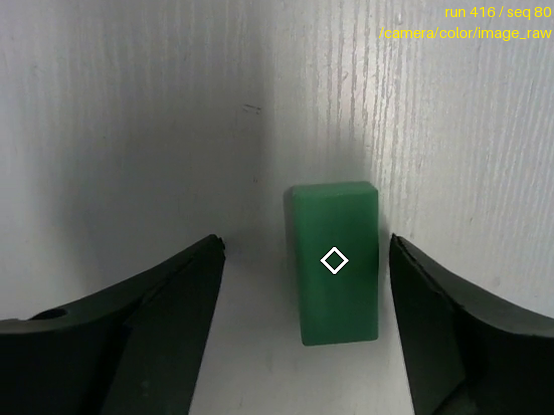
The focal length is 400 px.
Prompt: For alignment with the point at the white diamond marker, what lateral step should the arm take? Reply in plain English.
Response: Taken left-right from the claw, the point at the white diamond marker is located 1.1cm right.

